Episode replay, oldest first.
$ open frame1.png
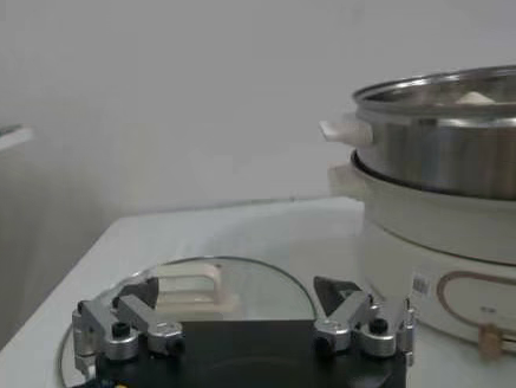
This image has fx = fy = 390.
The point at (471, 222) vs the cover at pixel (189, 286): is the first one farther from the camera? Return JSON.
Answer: {"value": false}
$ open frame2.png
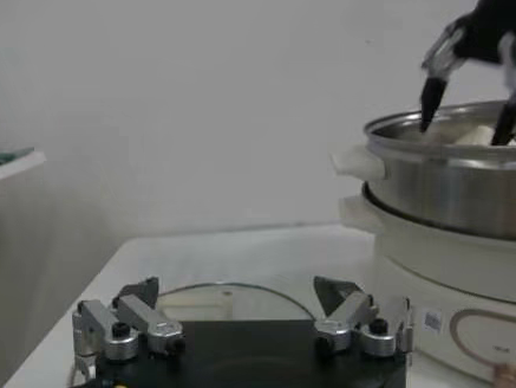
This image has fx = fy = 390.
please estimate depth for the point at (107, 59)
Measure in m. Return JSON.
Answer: {"value_m": 0.698}
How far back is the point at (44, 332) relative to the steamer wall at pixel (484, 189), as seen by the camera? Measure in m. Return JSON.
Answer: {"value_m": 0.561}
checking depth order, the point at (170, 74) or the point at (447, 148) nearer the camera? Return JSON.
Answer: {"value": "point at (447, 148)"}
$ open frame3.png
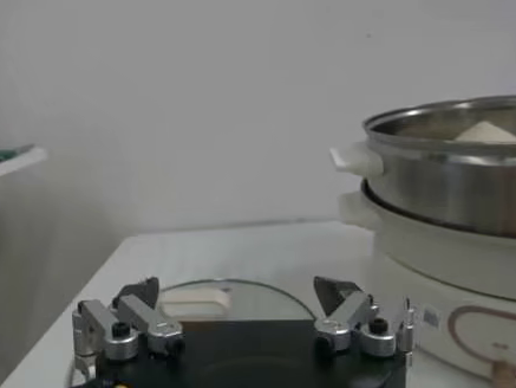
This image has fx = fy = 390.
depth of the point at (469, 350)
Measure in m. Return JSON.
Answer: {"value_m": 0.357}
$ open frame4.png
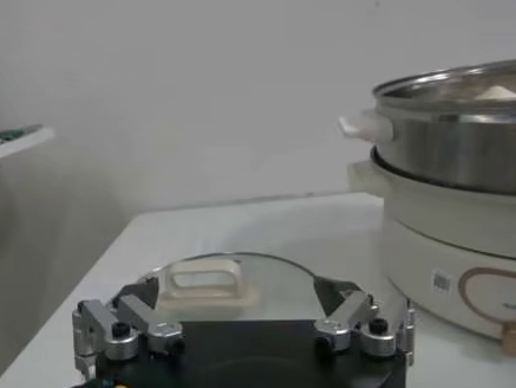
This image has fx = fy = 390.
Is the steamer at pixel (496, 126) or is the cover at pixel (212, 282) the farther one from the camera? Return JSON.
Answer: {"value": "cover"}
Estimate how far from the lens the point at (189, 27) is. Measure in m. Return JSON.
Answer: {"value_m": 0.681}
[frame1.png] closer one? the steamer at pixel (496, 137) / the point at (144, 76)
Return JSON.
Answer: {"value": "steamer at pixel (496, 137)"}
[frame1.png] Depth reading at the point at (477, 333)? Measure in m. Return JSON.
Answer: {"value_m": 0.355}
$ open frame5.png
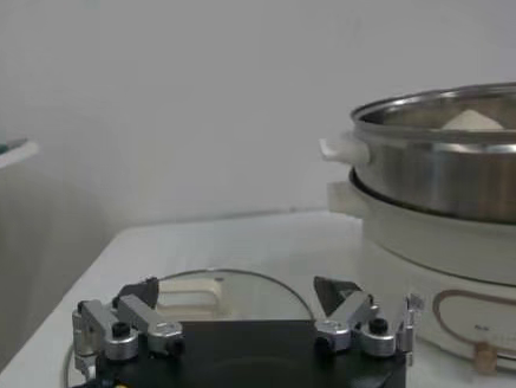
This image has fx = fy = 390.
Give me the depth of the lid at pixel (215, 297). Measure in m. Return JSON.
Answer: {"value_m": 0.421}
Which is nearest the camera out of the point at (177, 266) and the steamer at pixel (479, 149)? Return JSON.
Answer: {"value": "steamer at pixel (479, 149)"}
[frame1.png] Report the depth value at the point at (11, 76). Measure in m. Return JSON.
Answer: {"value_m": 0.702}
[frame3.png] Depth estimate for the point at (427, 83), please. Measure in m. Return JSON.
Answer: {"value_m": 0.689}
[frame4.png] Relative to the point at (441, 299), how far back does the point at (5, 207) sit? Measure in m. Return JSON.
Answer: {"value_m": 0.439}
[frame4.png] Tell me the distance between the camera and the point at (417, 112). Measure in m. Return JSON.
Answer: {"value_m": 0.348}
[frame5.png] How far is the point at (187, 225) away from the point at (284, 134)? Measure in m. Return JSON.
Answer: {"value_m": 0.261}
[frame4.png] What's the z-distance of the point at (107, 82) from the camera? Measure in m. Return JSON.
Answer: {"value_m": 0.721}
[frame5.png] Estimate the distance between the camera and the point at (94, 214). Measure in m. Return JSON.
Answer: {"value_m": 0.796}
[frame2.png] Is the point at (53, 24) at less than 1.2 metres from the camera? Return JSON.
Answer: {"value": true}
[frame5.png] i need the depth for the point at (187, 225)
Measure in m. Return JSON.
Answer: {"value_m": 0.768}
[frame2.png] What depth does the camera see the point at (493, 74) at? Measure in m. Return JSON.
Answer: {"value_m": 0.687}
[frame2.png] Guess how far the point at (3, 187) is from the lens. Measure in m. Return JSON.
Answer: {"value_m": 0.776}
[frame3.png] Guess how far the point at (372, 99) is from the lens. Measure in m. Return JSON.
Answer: {"value_m": 0.701}
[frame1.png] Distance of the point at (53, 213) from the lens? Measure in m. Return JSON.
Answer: {"value_m": 0.789}
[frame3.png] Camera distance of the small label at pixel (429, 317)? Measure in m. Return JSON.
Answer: {"value_m": 0.378}
